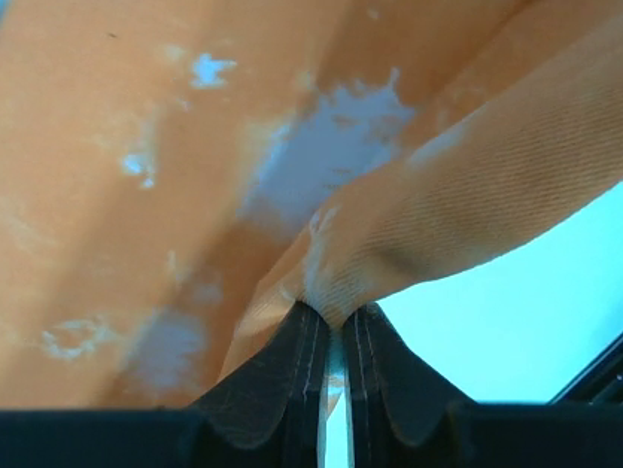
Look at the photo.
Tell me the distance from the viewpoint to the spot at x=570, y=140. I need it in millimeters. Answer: about 117 mm
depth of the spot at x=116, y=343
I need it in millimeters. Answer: about 302 mm
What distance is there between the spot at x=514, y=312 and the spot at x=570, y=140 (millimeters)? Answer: about 210 mm
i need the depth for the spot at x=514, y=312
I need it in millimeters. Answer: about 310 mm
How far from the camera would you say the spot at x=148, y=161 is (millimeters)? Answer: about 239 mm
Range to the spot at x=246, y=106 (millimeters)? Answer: about 227 mm
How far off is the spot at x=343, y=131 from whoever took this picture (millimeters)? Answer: about 236 mm
